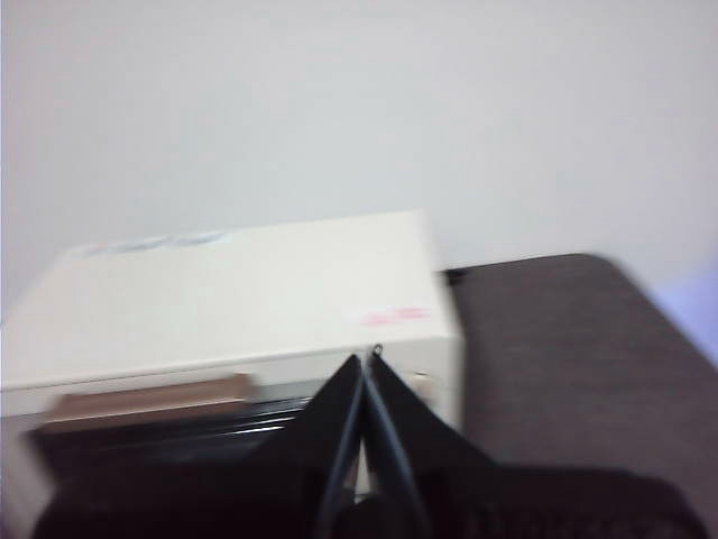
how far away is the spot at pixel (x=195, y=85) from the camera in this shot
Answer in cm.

61.9 centimetres

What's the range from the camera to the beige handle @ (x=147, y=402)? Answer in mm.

341 millimetres

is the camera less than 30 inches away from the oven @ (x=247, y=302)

yes

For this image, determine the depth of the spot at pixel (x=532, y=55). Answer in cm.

65.0 centimetres

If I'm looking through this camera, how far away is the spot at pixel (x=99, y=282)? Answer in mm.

456 millimetres

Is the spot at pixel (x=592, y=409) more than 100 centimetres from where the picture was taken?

no

